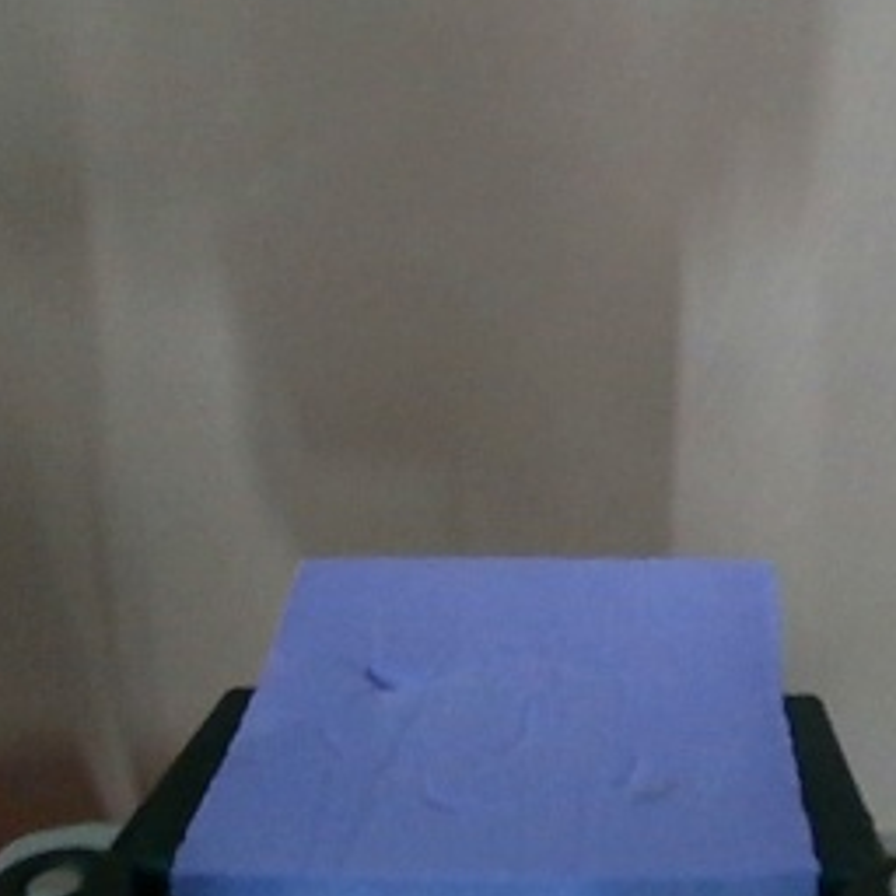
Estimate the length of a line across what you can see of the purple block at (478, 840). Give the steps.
Actual size: about 5.4 cm
Opposite edges: (187, 840), (810, 840)
Size in the image = 810 - 187 = 623 px
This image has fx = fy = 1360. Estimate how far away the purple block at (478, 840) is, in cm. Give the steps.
Depth = focal length * actual size / size in the image = 1360 * 5.4 / 623 = 11.8 cm
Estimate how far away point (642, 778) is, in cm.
12.6
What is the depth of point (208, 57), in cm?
20.7
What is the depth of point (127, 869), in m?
0.118
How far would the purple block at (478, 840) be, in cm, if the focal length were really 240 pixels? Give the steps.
Depth = focal length * actual size / size in the image = 240 * 5.4 / 623 = 2.1 cm
